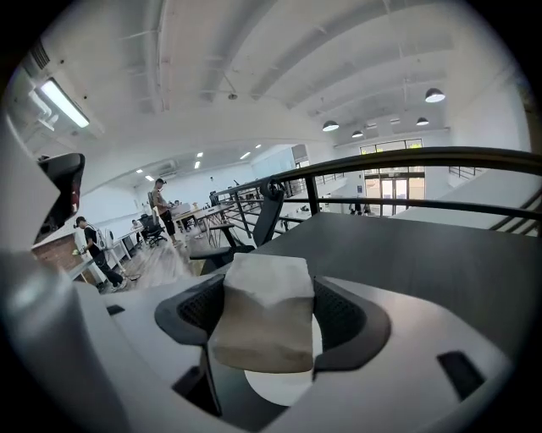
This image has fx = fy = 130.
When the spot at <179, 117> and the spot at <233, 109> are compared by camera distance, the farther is the spot at <233, 109>.
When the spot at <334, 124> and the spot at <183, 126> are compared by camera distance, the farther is the spot at <334, 124>.
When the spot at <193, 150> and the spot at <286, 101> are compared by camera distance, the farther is the spot at <286, 101>.
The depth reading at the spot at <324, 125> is 3.45 m.
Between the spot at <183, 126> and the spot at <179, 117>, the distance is 0.28 m.
